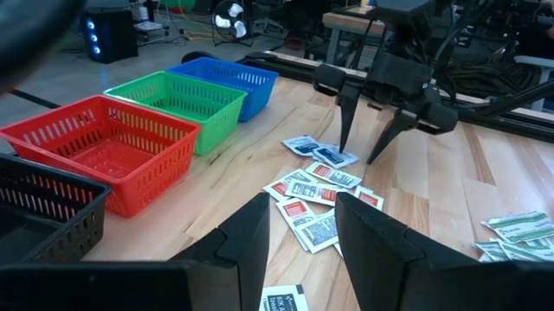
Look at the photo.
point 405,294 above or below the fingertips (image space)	below
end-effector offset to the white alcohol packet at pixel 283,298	7 mm left, 116 mm down, 65 mm forward
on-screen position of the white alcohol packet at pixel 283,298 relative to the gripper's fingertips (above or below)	below
